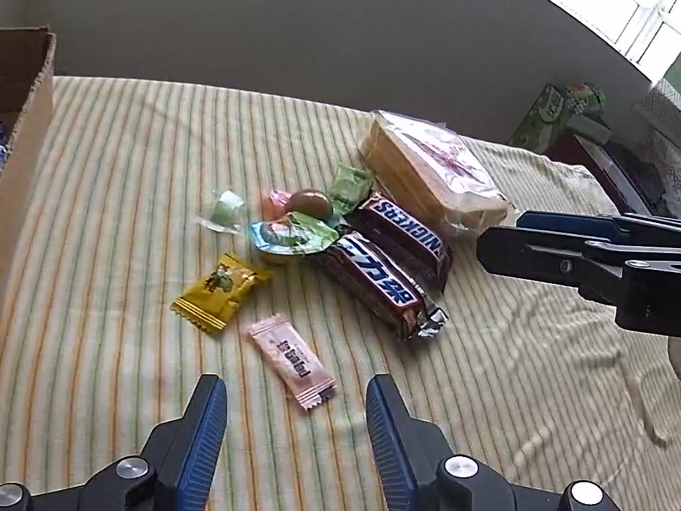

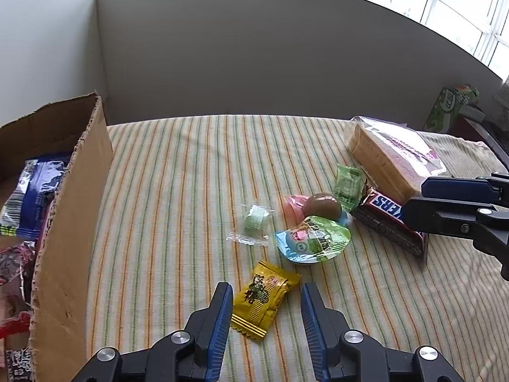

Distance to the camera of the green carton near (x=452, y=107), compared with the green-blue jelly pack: farther.
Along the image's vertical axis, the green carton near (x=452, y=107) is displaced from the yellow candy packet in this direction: up.
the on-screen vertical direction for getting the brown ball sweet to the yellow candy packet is down
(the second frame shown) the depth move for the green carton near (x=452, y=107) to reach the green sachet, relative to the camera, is closer
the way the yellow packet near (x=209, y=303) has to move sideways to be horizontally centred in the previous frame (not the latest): right.
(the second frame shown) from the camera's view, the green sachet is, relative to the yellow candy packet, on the right.
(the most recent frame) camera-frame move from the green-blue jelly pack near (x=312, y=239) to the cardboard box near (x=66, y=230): 132 millimeters left, 6 millimeters up and 51 millimeters back
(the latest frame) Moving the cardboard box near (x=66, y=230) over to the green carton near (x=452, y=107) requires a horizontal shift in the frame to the right.
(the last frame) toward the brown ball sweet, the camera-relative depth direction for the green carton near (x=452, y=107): closer
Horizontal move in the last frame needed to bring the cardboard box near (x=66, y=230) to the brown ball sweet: right.
